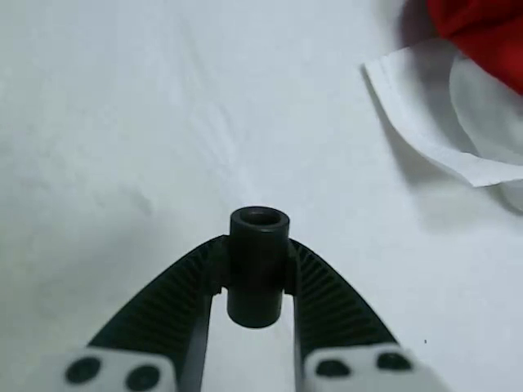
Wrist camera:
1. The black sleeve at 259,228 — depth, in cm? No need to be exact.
Measured from the camera, the black sleeve at 259,228 is 12 cm away.
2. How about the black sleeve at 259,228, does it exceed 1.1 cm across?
Yes.
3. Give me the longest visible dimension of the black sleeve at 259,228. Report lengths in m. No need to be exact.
Taking its longest dimension, the black sleeve at 259,228 measures about 0.05 m.
